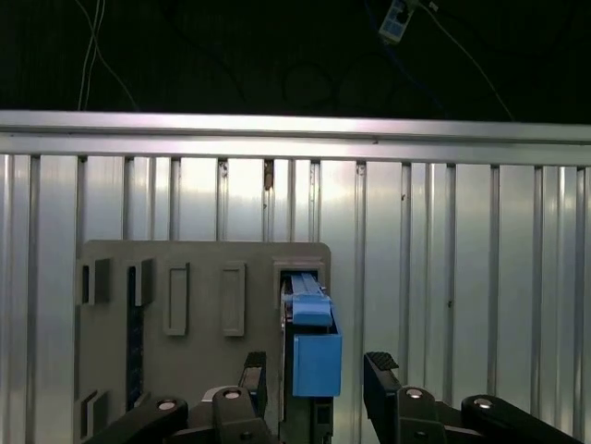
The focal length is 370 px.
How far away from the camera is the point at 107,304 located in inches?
11.95

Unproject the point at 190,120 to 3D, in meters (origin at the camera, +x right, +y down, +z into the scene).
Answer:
(-0.088, -0.090, 0.314)

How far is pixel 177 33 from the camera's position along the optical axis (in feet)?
3.734

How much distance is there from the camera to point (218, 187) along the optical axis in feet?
1.044

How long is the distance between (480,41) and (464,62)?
0.295 ft

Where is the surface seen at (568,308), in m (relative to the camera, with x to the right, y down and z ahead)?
(0.247, 0.074, 0.325)

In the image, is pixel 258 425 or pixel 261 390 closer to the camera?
pixel 258 425

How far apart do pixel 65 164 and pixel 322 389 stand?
0.941 ft

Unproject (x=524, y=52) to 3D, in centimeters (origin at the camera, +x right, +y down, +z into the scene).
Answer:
(74.4, -55.8, 116.3)

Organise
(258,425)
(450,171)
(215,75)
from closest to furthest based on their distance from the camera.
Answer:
(258,425), (450,171), (215,75)

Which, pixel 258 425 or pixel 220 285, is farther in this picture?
pixel 220 285

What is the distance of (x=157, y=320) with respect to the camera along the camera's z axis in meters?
0.304

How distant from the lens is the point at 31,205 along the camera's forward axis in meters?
0.311

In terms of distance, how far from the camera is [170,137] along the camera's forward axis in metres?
0.317

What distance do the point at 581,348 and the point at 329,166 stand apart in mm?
279

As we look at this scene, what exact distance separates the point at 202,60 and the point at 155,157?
95.5 cm

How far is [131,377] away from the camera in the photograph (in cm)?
28.4

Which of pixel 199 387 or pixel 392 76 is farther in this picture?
pixel 392 76

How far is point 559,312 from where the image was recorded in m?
0.326

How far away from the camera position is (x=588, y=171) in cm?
32.7

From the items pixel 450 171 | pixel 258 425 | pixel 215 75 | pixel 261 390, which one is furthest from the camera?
pixel 215 75

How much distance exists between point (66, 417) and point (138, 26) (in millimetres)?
1182

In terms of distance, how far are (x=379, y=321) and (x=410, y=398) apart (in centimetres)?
21.5
